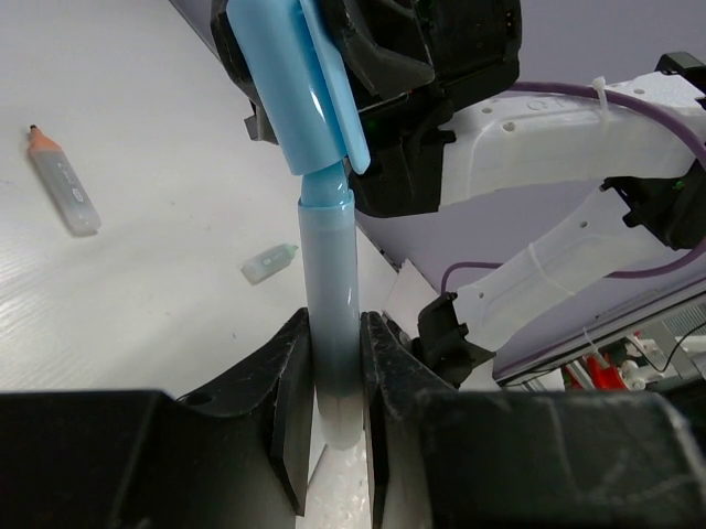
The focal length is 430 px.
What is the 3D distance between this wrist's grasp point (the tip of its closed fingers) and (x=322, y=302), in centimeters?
3.7

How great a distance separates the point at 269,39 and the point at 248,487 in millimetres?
85

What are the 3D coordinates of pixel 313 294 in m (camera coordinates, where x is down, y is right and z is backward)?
(0.006, -0.011, -0.114)

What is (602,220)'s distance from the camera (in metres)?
0.366

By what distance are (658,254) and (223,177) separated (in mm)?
460

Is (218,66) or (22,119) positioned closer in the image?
(22,119)

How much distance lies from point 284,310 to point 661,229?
0.362 meters

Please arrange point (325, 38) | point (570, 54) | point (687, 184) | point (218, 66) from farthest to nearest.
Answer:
point (218, 66) > point (570, 54) > point (687, 184) > point (325, 38)

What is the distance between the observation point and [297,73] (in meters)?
0.093

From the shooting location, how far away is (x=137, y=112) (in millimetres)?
471

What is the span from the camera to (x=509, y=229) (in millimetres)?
729

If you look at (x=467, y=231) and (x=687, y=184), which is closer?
(x=687, y=184)

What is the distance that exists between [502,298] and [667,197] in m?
0.165

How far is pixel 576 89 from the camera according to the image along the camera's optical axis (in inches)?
11.27

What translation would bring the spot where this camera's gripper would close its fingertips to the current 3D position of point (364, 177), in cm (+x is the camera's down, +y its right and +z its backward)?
(-7.3, 1.1, -11.4)

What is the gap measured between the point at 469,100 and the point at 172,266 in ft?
0.964

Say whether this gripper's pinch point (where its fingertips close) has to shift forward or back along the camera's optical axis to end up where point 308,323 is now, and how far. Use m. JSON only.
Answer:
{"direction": "back", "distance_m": 0.025}

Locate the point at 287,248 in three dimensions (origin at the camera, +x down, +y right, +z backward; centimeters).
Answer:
(-2.7, -8.4, -52.8)

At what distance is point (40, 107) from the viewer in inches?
15.02

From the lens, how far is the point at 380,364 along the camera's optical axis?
0.094 meters

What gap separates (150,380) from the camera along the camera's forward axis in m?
0.328

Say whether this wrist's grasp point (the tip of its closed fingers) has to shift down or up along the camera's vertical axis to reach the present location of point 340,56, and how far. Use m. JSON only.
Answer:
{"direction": "up", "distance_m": 0.064}

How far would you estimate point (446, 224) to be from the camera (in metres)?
0.753

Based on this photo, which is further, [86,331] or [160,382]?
[160,382]

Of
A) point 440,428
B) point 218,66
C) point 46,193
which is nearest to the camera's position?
point 440,428

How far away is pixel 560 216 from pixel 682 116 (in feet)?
1.449

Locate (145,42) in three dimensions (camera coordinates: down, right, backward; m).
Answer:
(-0.294, -0.272, -0.549)
